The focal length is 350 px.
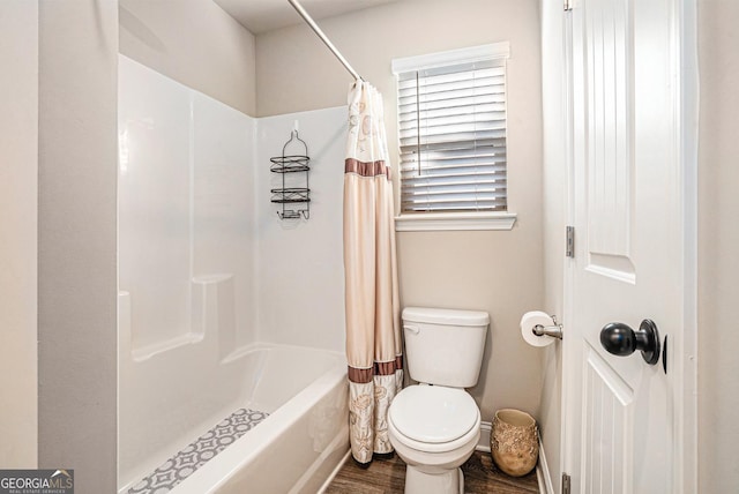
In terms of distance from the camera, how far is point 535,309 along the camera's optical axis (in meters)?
1.82

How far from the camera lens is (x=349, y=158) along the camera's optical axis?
1811mm

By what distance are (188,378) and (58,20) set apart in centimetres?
167

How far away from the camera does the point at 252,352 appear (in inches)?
89.0

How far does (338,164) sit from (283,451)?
5.15 feet

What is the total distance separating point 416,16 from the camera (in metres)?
2.01

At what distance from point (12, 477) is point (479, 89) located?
2204 millimetres

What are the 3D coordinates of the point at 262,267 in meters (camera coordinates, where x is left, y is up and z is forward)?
(0.73, -0.14, 2.38)

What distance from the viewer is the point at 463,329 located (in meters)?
1.77

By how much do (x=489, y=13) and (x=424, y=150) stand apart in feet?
2.58

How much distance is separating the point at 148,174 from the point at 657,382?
2.00 m

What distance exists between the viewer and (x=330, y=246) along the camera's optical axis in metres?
2.22

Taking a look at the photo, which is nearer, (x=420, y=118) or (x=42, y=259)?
(x=42, y=259)

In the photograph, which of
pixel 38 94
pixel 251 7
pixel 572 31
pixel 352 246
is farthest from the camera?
pixel 251 7

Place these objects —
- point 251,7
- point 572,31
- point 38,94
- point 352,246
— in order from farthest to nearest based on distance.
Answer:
point 251,7, point 352,246, point 572,31, point 38,94

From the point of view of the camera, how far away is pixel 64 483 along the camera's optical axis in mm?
633

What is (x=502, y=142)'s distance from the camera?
1.90 metres

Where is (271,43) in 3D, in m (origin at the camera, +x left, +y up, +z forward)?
(0.67, 1.40, 2.38)

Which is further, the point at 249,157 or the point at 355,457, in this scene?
the point at 249,157

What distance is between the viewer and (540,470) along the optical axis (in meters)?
1.63

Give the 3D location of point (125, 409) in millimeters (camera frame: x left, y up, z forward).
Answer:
(1064, -707, 1512)

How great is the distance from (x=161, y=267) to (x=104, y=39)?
1290 mm
